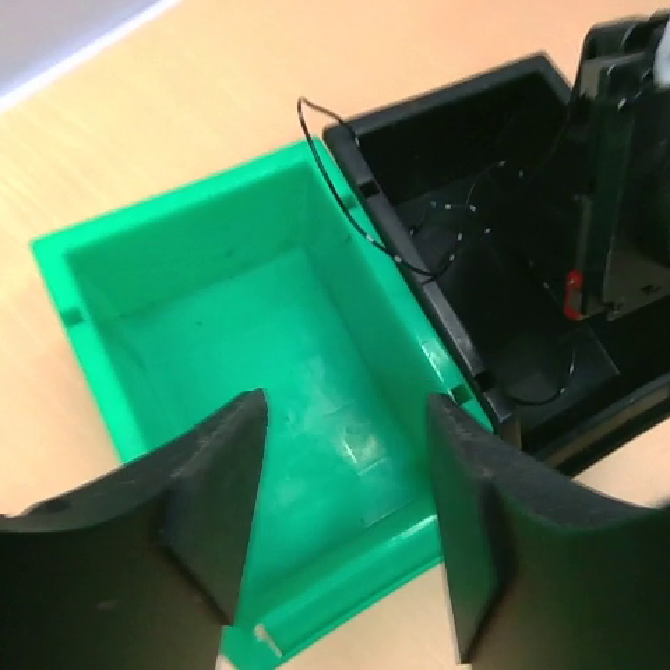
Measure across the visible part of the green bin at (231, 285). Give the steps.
Real size ≈ 18.4 cm
Edges: (173, 191), (385, 593)
Size in pixels = √((385 - 173)² + (593 - 191)²) = 454 px
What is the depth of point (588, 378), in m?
0.29
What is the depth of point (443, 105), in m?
0.24
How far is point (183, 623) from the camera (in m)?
0.08
